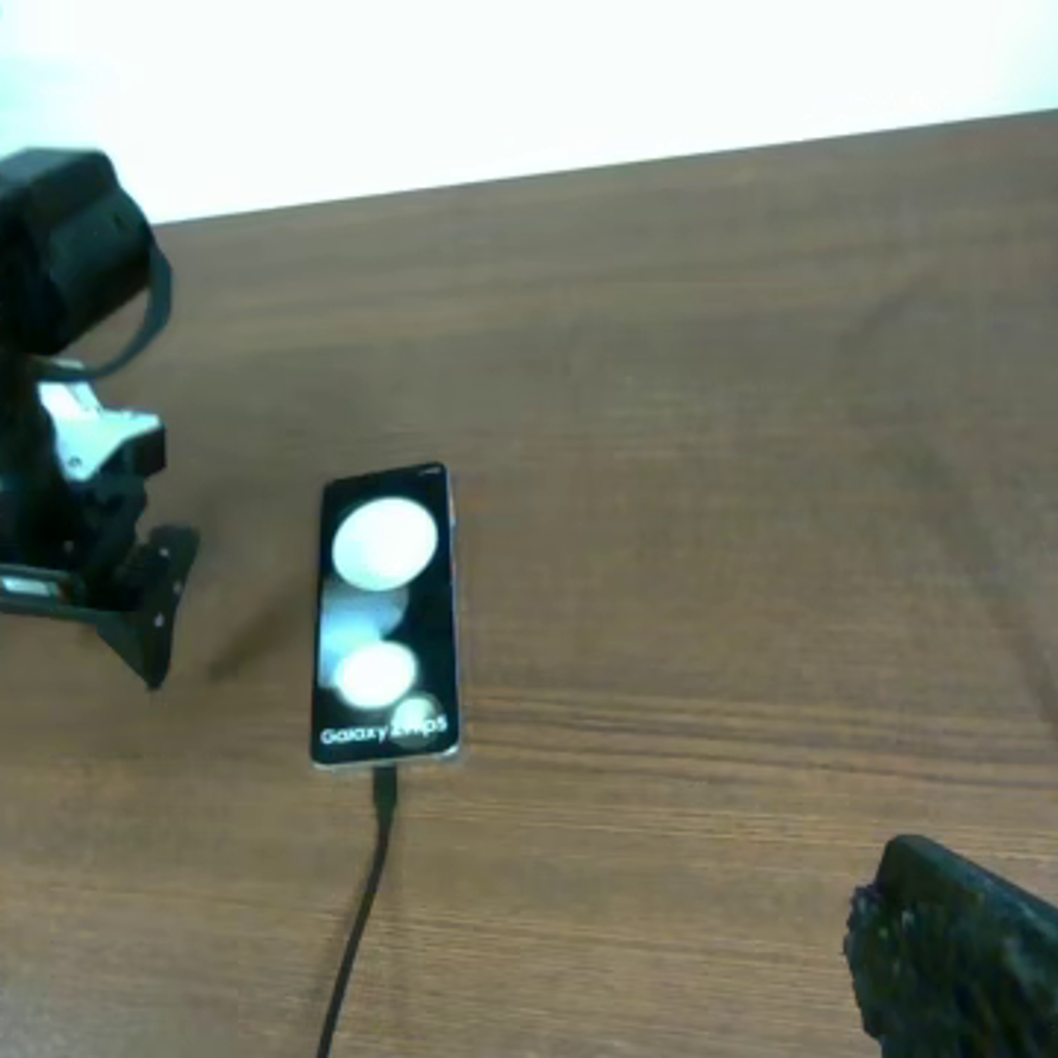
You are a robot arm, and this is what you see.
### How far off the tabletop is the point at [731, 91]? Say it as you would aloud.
Forty-five millimetres.

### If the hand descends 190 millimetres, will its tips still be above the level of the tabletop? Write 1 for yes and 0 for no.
1.

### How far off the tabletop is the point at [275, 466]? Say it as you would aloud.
Zero millimetres.

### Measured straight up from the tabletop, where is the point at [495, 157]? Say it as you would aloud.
Twenty millimetres.

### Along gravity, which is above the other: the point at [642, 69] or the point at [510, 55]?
The point at [510, 55].

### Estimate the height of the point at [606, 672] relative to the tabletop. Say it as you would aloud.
Zero millimetres.

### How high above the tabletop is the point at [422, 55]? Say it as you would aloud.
Ninety-nine millimetres.

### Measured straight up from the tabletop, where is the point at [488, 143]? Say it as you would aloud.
Thirty-one millimetres.

